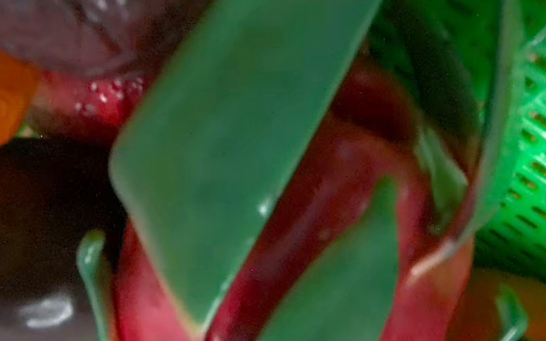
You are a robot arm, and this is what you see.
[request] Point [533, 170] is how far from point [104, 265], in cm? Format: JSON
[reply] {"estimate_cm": 12}
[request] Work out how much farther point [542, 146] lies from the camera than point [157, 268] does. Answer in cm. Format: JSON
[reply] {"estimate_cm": 5}
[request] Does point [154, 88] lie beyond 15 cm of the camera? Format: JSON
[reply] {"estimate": false}
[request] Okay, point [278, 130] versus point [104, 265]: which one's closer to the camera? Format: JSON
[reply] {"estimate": "point [278, 130]"}
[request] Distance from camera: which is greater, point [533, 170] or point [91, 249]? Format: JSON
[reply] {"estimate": "point [533, 170]"}
